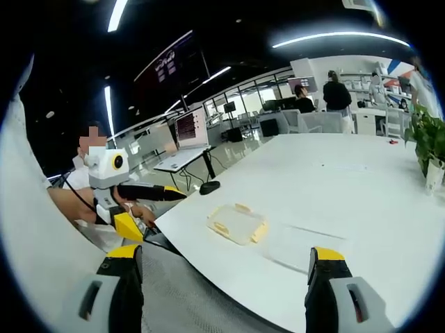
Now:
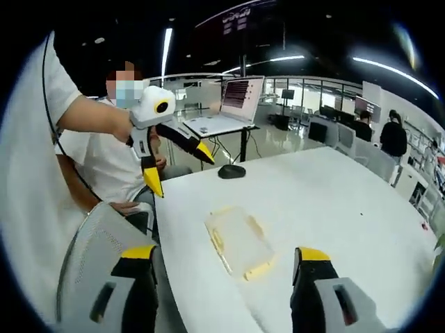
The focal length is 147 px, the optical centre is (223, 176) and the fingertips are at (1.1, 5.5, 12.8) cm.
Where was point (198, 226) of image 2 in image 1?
[203, 229]
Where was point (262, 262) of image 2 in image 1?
[258, 225]
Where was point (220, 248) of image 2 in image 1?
[226, 232]
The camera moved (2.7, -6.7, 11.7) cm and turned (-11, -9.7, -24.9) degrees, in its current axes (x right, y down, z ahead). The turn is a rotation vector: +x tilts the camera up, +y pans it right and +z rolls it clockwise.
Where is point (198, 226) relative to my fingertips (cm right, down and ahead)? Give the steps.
Same point in image 1: (203, 229)
Lens distortion: small
Without the rotation = (203, 229) rotated by (11, 9.7, 24.9) degrees = (214, 192)
Parallax in y = 192 - 226 = -34 px
Pixels from centre = 192 - 176 = 16 px
Depth = (focal length * move down - pixels from centre * move ahead) / parallax = (147 * (-6.7) - 16 * 11.7) / (-34) = (-984.9 - 187.2) / (-34) = -1172.1 / (-34) = 34.5 cm
Right of the camera: about -6.1 cm
Down from the camera: about 12.4 cm
Offset = (right, down, depth) - fingertips = (-6.1, 12.4, 34.5) - (1.1, 5.5, 12.8) = (-7.2, 6.9, 21.7) cm
Between the fingers? no
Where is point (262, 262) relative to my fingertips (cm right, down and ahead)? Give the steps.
Same point in image 1: (258, 225)
Lens distortion: too large to triangulate
Depth by eye: about 25.5 cm
Right of the camera: about 7.9 cm
Down from the camera: about 17.5 cm
Offset = (right, down, depth) - fingertips = (7.9, 17.5, 25.5) - (1.1, 5.5, 12.8) = (6.8, 12.0, 12.7) cm
Between the fingers? no
